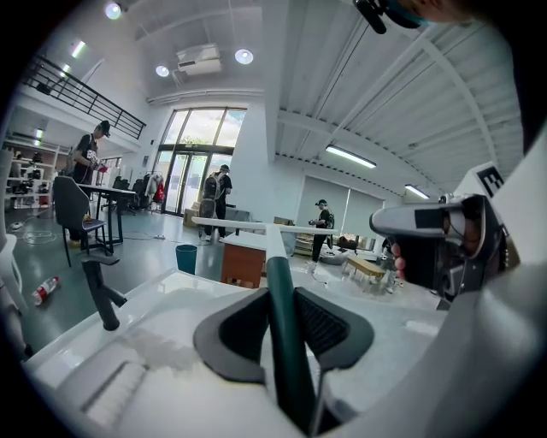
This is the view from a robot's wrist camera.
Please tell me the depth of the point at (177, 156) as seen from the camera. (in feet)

12.1 feet

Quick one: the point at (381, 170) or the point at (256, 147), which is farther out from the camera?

The point at (256, 147)

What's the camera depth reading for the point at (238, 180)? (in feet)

11.8 feet

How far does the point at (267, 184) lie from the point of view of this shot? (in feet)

12.1 feet

